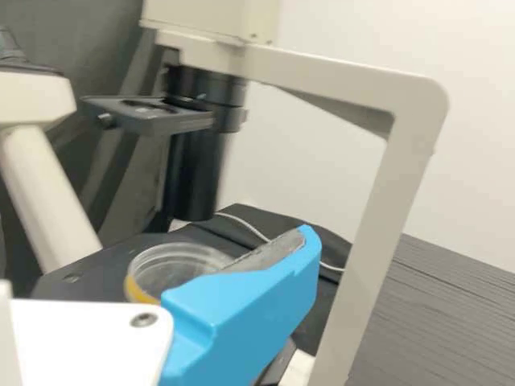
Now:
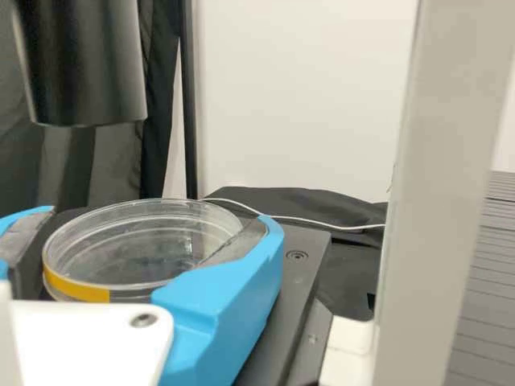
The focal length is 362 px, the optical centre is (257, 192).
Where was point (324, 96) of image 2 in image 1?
[322, 195]
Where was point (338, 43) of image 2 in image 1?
[341, 158]
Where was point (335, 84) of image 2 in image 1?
[332, 188]
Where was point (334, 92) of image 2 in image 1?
[331, 194]
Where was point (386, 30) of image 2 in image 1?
[380, 158]
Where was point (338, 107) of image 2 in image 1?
[332, 207]
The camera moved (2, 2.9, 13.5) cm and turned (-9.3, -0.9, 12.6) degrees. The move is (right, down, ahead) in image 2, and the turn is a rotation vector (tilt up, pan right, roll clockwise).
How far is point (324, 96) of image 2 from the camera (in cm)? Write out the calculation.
Match in image 1: (322, 195)
Lens distortion: small
Without the rotation = (322, 195) rotated by (9.3, 0.9, -12.6) degrees = (321, 121)
Parallax in y = 121 - 96 = 25 px
Pixels from centre = 121 - 192 = -71 px
Depth = (focal length × move down - pixels from centre × move ahead) / parallax = (362 × 2.9 - (-71) × 13.5) / 25 = (1049.8 - (-958.5)) / 25 = 2008.3 / 25 = 80.3 cm
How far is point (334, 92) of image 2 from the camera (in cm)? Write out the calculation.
Match in image 1: (331, 194)
Lens distortion: small
Without the rotation = (331, 194) rotated by (9.3, 0.9, -12.6) degrees = (330, 118)
Parallax in y = 118 - 92 = 26 px
Pixels from centre = 118 - 192 = -74 px
Depth = (focal length × move down - pixels from centre × move ahead) / parallax = (362 × 2.9 - (-74) × 13.5) / 26 = (1049.8 - (-999)) / 26 = 2048.8 / 26 = 78.8 cm
